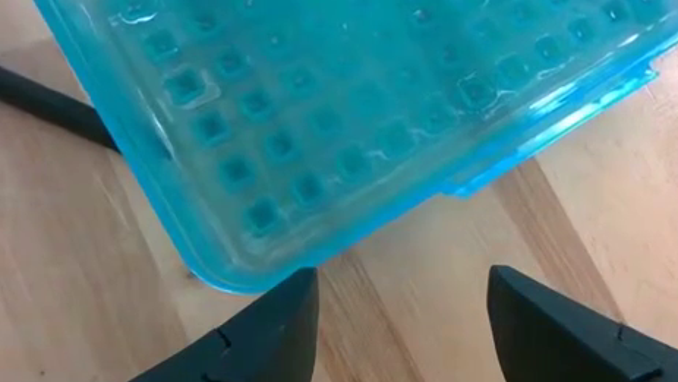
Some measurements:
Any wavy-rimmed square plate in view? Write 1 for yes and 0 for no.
0

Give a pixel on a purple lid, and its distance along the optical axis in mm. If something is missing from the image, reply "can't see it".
can't see it

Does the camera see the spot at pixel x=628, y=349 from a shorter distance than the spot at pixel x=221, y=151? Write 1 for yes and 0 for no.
1

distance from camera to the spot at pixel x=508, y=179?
Roughly 164 millimetres.

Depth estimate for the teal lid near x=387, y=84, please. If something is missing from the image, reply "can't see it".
Roughly 163 millimetres.

